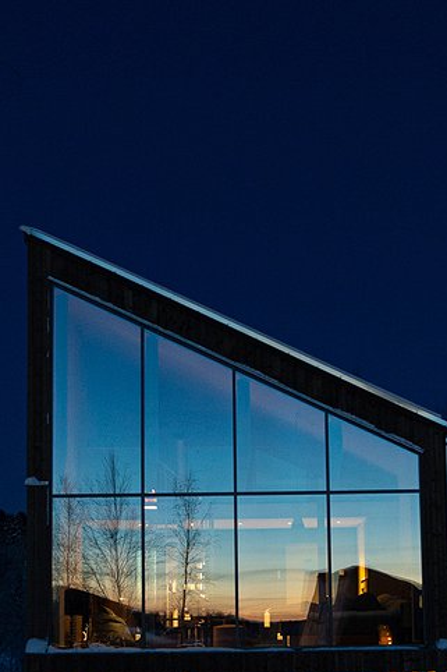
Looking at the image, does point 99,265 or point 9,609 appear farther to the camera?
point 9,609

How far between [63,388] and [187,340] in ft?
6.37

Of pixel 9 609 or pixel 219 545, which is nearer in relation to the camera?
pixel 219 545

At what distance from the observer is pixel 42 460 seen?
16.4 meters

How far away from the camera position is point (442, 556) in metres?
16.8

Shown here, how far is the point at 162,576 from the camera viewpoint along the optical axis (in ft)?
54.0

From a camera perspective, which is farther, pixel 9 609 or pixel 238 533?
pixel 9 609

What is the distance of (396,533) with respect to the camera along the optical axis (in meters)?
16.9

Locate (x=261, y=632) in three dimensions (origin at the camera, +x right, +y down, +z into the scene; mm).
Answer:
(543, 4279, 16373)

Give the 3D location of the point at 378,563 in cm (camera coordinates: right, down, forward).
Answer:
(230, 339, 1692)

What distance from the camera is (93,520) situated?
54.1 feet

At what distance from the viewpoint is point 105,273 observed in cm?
1707

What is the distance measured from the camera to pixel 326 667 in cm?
1624

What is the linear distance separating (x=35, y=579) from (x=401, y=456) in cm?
566

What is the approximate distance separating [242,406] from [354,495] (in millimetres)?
2109

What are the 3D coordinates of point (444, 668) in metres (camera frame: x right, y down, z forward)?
(3.22, 4.82, 16.34)

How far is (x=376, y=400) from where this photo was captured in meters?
17.1

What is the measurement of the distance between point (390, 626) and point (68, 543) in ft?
16.0

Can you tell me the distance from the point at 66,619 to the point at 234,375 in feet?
14.1

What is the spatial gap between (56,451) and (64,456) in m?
0.15

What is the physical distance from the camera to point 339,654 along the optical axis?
16274 mm
